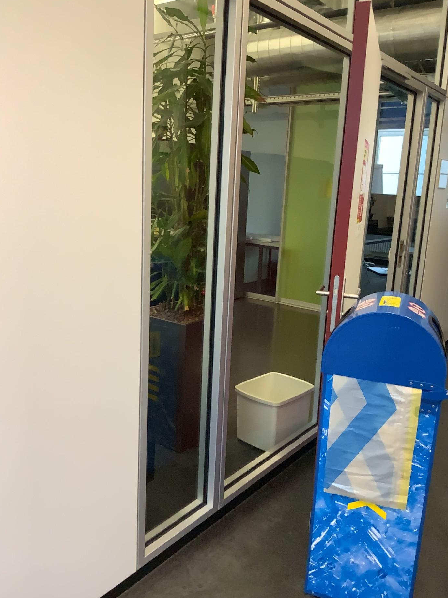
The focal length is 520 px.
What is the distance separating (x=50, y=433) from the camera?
148 cm

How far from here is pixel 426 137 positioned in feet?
12.7

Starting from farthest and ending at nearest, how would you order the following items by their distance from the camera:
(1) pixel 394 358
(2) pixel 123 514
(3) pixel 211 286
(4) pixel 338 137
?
(3) pixel 211 286
(4) pixel 338 137
(2) pixel 123 514
(1) pixel 394 358

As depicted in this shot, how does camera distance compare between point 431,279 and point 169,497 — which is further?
point 431,279

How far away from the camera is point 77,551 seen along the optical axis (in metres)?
1.64

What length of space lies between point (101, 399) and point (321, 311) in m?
1.55

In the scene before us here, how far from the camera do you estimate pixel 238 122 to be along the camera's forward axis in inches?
75.3

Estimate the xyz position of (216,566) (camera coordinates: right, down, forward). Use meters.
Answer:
(-0.03, 1.02, 2.01)

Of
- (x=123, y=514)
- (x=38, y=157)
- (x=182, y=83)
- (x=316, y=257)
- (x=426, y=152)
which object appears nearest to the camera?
(x=38, y=157)

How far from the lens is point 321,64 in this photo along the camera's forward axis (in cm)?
257

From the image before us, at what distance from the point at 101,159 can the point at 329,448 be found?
1.18 meters

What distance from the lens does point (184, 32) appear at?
246 centimetres

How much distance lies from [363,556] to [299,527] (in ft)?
1.68

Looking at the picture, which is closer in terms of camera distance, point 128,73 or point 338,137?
point 128,73

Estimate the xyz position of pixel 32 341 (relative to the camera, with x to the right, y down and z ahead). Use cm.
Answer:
(-51, 11, 138)

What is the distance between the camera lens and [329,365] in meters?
1.73

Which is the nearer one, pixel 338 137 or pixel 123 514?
pixel 123 514

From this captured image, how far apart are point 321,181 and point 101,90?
1581mm

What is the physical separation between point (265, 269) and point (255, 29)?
3.74 feet

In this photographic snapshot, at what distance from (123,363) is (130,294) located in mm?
223

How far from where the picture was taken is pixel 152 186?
2.83 m

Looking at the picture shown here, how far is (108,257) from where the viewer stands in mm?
1553

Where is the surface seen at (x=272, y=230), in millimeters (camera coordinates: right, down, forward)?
(264, -369, 2821)
